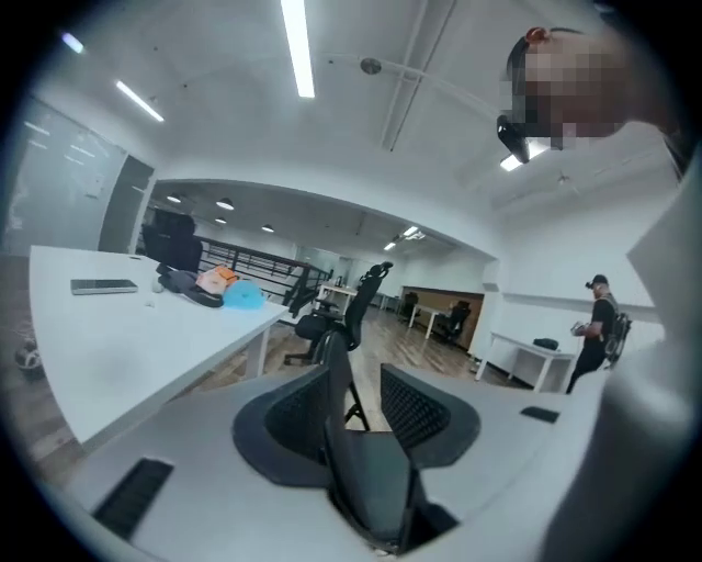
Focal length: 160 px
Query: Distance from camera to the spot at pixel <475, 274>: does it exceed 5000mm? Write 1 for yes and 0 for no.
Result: 0
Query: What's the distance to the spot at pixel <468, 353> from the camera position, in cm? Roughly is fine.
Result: The spot at pixel <468, 353> sits about 311cm away.
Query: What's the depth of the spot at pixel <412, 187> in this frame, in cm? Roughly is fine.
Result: It's 265cm away.
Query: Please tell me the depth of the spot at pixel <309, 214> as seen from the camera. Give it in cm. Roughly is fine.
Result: I'd estimate 451cm.
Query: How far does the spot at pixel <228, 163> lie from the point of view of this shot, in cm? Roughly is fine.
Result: Roughly 239cm.
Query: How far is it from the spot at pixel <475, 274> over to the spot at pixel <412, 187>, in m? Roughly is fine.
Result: roughly 2.56m
